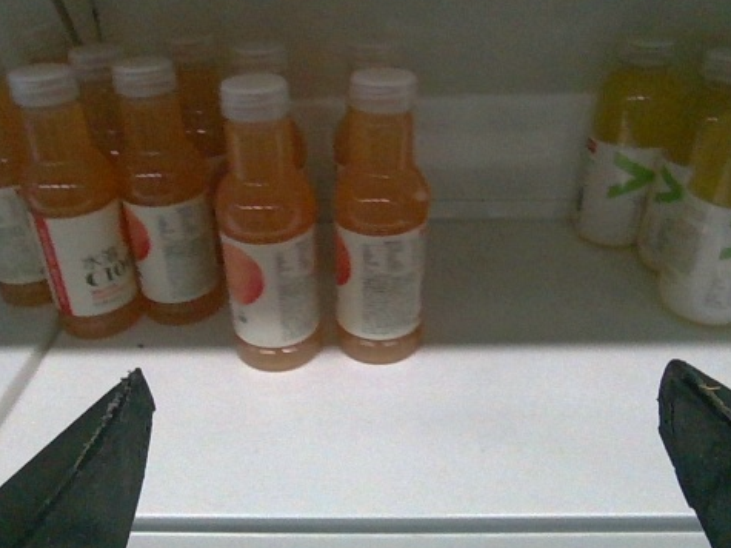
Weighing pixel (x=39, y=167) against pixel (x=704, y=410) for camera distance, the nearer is pixel (x=704, y=410).
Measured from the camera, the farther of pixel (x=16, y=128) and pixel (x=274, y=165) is pixel (x=16, y=128).
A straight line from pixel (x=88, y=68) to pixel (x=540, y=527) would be 40.1 centimetres long.
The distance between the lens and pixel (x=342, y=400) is 40.6 centimetres.
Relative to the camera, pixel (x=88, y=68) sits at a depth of 41.4 centimetres.
